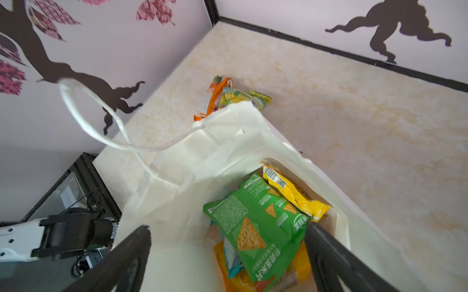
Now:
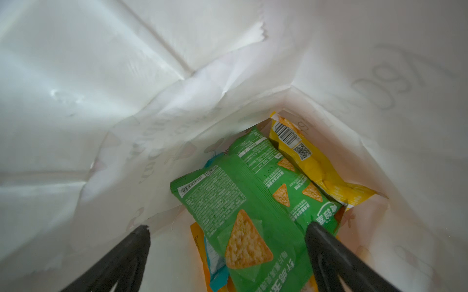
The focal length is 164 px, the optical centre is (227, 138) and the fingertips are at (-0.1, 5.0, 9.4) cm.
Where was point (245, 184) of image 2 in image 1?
[248, 203]
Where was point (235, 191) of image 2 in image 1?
[242, 207]
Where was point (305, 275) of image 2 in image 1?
[288, 261]
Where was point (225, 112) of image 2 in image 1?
[234, 160]
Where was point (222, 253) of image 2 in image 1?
[235, 243]
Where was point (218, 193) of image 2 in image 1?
[232, 209]
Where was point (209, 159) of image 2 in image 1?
[226, 194]
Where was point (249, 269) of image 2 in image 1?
[251, 250]
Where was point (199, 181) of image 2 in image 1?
[221, 203]
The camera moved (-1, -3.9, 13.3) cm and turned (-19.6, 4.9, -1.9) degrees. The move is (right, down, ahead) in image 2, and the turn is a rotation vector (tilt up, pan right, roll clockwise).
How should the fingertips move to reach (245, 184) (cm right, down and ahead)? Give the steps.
In image 1: (248, 203)
Lens distortion: small, but non-square pixels can throw off triangulation
Depth ≈ 16.3 cm
Right of the camera ≈ 1.8 cm
Down from the camera ≈ 4.3 cm
From the fingertips = (right, down, depth) − fingertips = (1.8, 4.3, 16.3) − (-0.1, 5.0, 9.4) = (1.9, -0.7, 6.9) cm
Between the fingers? no
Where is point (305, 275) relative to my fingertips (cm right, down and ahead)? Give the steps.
In image 1: (288, 261)
Lens distortion: small
Without the rotation = (288, 261) rotated by (19.6, -4.9, 1.9) degrees = (262, 189)
Parallax in y = 189 − 275 = -86 px
Pixels from centre = 189 − 138 = 51 px
Depth = (focal length × move down − pixels from centre × move ahead) ÷ parallax = (164 × (-3.9) − 51 × 13.3) ÷ (-86) = (-639.6 − 678.3) ÷ (-86) = -1317.9 ÷ (-86) = 15.3 cm
Right of the camera ≈ 7.3 cm
Down from the camera ≈ 12.0 cm
From the fingertips = (right, down, depth) − fingertips = (7.3, 12.0, 15.3) − (-0.1, 5.0, 9.4) = (7.4, 7.0, 5.9) cm
Between the fingers? no
